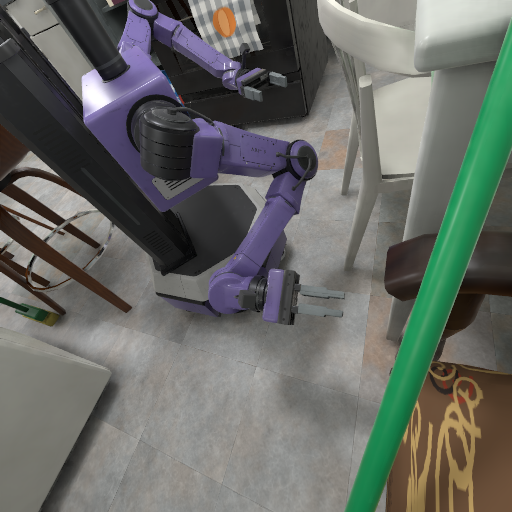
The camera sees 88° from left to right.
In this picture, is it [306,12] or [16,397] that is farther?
[306,12]

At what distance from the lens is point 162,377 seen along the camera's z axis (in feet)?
3.048

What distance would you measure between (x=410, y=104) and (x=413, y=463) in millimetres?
793

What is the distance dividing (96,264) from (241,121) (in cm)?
117.4

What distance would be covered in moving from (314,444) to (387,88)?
39.65 inches

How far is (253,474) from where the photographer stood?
698 millimetres

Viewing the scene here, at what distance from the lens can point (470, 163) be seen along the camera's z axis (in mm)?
166

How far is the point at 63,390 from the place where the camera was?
0.769m

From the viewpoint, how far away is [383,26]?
1.210ft

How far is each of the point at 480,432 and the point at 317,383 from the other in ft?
1.662

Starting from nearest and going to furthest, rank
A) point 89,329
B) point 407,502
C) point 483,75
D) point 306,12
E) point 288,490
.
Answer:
point 483,75 → point 407,502 → point 288,490 → point 89,329 → point 306,12

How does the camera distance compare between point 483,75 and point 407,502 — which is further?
point 407,502

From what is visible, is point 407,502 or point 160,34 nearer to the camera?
point 407,502

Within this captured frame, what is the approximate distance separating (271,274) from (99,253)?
0.838 meters

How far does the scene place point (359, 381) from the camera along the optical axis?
739 millimetres

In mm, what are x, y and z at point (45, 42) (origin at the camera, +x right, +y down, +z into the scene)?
(-1453, -1474, 1831)

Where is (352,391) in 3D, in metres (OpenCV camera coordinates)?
(0.266, 0.373, 0.731)

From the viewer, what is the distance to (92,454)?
857 millimetres

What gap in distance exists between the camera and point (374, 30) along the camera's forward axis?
1.231ft

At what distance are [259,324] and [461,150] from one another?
77.4 cm

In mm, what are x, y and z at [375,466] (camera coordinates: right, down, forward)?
(98, 172, 217)

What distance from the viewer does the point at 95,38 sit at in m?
0.499

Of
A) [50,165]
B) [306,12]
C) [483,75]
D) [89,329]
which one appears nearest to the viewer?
[483,75]
